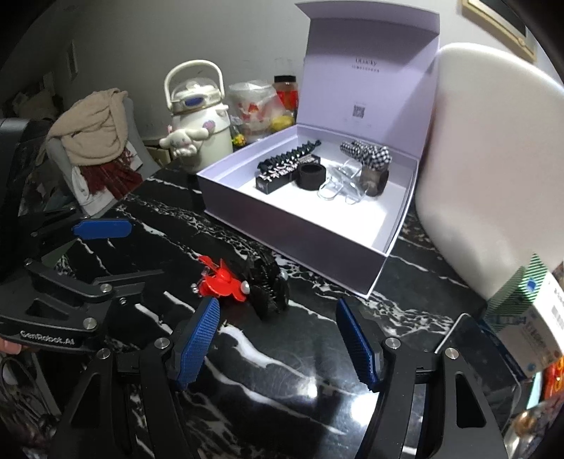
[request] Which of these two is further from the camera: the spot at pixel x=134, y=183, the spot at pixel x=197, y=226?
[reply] The spot at pixel x=134, y=183, I'd say.
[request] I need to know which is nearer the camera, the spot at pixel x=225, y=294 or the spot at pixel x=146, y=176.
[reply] The spot at pixel x=225, y=294 is closer.
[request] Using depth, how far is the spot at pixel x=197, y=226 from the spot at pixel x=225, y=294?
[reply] Roughly 12.4 centimeters.
